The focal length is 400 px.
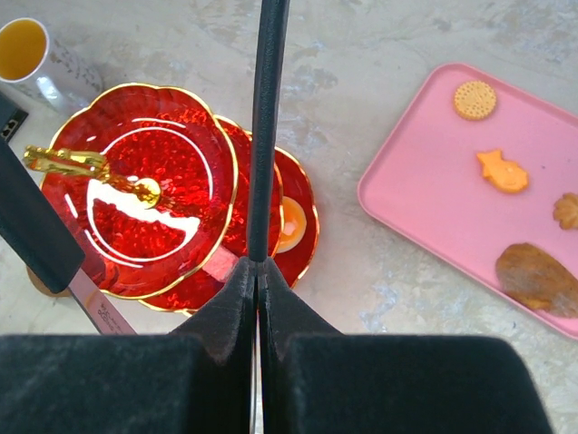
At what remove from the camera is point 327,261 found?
1.621 feet

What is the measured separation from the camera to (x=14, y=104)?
0.567 m

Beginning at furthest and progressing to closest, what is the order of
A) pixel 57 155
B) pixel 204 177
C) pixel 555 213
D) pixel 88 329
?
pixel 88 329, pixel 555 213, pixel 204 177, pixel 57 155

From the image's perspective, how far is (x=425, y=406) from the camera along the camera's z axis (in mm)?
31

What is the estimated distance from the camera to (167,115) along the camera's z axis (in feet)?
0.959

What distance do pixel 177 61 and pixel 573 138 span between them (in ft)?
1.698

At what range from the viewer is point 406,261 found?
0.482 m

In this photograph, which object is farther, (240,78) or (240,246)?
(240,78)

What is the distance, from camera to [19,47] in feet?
1.602

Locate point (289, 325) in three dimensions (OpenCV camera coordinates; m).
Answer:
(0.000, 0.023, 0.083)

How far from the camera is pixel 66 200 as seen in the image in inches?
11.51

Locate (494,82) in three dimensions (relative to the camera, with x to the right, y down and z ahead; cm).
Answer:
(24.8, -16.3, 49.4)

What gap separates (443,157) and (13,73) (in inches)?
21.97

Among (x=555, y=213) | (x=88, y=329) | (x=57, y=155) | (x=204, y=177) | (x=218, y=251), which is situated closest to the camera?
(x=57, y=155)

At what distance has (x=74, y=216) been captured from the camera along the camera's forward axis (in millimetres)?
292

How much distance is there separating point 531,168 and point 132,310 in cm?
52.9

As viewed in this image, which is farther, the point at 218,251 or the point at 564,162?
the point at 564,162

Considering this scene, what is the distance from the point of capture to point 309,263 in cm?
49.6

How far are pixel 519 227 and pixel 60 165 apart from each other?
0.471 m

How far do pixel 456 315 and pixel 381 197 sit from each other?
0.531ft

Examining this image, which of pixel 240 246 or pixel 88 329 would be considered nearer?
pixel 240 246

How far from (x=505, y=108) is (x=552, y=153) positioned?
0.243 ft

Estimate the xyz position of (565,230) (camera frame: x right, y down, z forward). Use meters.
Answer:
(0.310, 0.015, 0.462)
